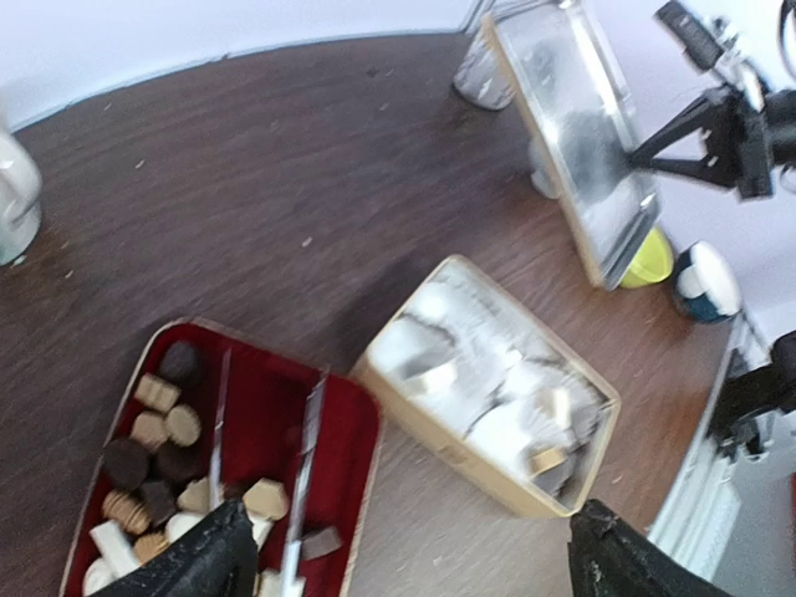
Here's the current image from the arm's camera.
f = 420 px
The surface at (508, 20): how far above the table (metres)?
0.217 metres
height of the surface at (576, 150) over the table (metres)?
0.172 metres
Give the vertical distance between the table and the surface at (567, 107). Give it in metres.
0.187 metres
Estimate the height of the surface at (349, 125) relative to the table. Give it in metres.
0.000 metres
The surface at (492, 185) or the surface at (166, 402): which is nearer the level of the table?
the surface at (492, 185)
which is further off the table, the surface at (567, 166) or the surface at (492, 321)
the surface at (567, 166)
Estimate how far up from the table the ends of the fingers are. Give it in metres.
0.187 metres
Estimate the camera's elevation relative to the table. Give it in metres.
0.287 metres
